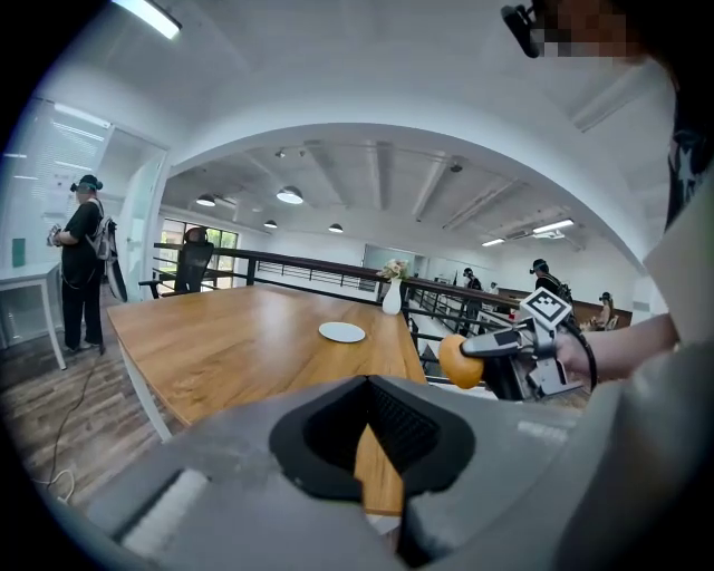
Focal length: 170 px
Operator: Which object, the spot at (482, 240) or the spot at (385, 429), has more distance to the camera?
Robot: The spot at (482, 240)
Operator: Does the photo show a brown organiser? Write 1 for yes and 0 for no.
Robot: 0
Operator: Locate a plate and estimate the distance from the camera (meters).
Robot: (341, 331), 0.56 m
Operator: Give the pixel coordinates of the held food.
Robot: (459, 361)
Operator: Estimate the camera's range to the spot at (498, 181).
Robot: 2.53 m
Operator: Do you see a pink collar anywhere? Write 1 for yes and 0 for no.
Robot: 0
